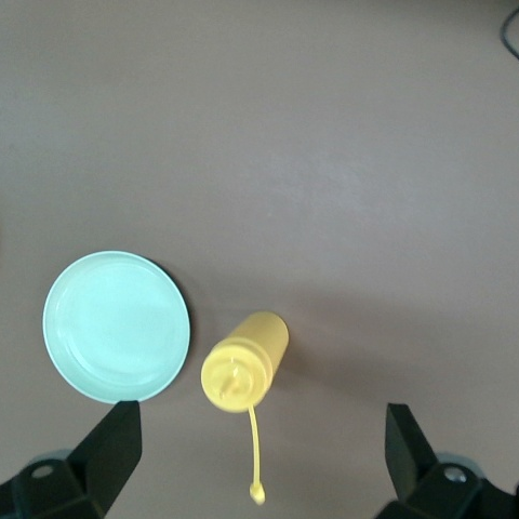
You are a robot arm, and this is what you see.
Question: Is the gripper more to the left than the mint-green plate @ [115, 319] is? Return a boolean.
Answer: False

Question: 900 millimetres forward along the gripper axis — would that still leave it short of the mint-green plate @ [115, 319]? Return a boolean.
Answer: False

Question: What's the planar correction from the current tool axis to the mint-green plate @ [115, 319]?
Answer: Left by 223 millimetres and down by 62 millimetres

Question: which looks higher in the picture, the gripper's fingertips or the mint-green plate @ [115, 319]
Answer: The mint-green plate @ [115, 319]

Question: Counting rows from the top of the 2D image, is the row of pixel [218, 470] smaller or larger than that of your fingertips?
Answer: Larger

